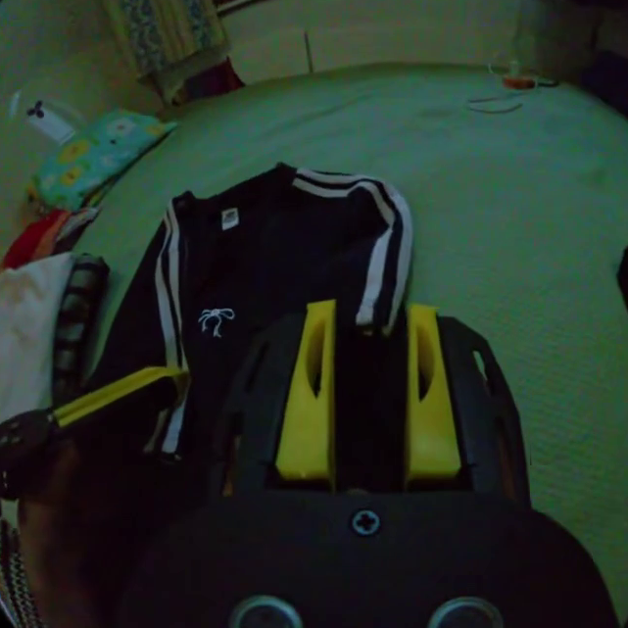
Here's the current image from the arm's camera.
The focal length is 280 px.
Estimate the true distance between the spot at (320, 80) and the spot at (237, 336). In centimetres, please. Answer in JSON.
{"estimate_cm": 126.7}
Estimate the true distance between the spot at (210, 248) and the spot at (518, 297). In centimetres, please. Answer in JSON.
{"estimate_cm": 38.5}
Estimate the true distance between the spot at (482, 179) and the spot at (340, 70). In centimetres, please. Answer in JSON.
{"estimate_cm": 127.3}
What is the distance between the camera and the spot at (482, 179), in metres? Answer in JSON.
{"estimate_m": 0.349}
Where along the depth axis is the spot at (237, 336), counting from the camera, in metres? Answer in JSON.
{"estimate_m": 0.293}
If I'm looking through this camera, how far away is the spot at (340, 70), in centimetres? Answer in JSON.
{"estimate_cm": 109.1}
